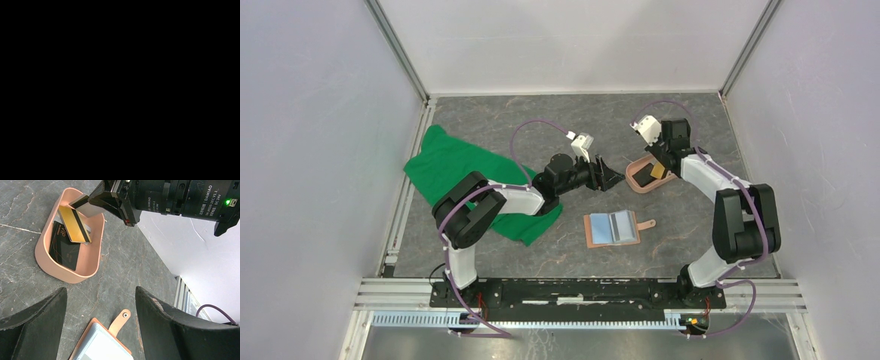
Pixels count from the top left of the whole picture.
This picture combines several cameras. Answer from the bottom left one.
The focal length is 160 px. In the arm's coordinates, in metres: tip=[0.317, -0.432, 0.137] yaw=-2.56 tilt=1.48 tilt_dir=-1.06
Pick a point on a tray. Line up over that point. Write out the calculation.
Tray: pixel (70, 275)
Where the gripper would land: (46, 320)
Gap right in the image ≈ 0.012 m
Gap up in the image ≈ 0.062 m
Image right, in the arm's axes = (cos(yaw), sin(yaw)) = (cos(-2.56), sin(-2.56)) = (-0.836, -0.549)
Image up, in the arm's axes = (-sin(yaw), cos(yaw)) = (0.549, -0.836)
Move = gap right * image right + gap up * image up = 0.012 * (-0.836, -0.549) + 0.062 * (0.549, -0.836) = (0.024, -0.058) m
Target = tip + move = (0.317, -0.432) + (0.024, -0.058) = (0.341, -0.490) m
Length of the move = sqrt(0.024^2 + (-0.058)^2) = 0.063 m
Lined up to begin with (within 0.02 m)? 0.063 >= 0.02, so no
